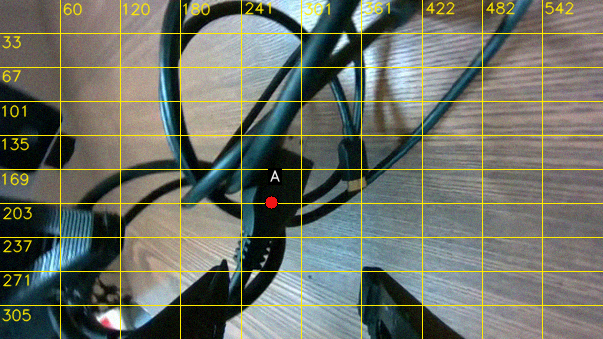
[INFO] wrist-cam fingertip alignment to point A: 0.8cm to the left, 2.1cm up
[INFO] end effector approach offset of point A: 1.2cm
